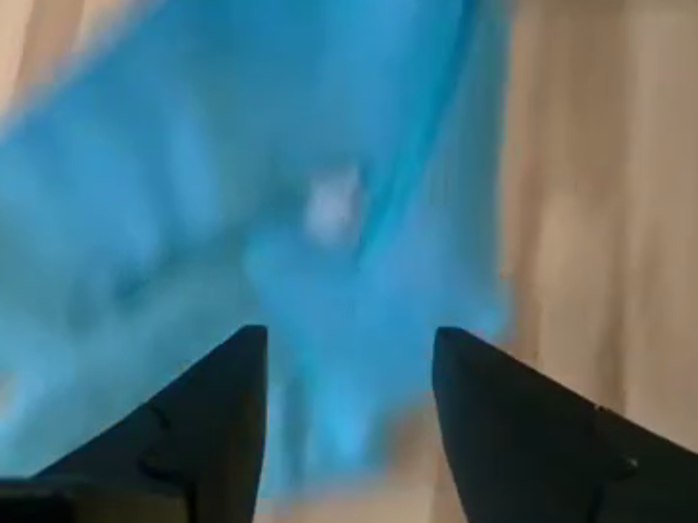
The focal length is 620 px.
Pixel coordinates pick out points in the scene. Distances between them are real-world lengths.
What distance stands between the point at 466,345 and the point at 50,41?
30.6 centimetres

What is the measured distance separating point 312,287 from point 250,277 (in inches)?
1.16

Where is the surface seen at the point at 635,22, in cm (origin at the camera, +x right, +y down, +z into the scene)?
(15.3, -12.9, 34.1)

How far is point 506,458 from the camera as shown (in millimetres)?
80

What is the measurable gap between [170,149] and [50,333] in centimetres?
10.3

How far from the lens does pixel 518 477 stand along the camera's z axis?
0.253ft

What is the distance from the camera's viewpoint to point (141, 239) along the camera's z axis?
288 millimetres

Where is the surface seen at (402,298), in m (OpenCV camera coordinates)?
(0.024, 0.017, 0.292)

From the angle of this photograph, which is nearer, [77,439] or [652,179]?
[77,439]

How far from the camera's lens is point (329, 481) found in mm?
281

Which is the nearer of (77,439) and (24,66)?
(77,439)

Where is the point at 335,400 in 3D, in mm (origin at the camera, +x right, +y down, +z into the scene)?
(-7, 63, 282)

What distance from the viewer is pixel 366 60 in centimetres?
30.2

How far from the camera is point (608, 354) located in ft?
0.997

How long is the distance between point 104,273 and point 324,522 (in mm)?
151

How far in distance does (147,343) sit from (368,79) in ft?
0.537

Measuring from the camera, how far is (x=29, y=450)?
0.881 ft

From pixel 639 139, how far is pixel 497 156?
0.077 m

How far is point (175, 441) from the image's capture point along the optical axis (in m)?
0.065

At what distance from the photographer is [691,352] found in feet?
1.008
